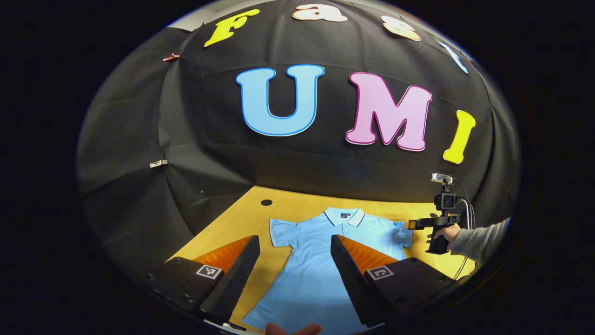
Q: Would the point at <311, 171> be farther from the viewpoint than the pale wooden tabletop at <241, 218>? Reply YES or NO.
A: YES.
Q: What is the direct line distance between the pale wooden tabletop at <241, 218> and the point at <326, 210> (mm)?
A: 340
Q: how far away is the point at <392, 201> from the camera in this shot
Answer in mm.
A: 588
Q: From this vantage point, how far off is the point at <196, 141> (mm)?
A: 605
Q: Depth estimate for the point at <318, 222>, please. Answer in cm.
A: 53.2
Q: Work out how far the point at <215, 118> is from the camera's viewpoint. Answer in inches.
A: 21.6
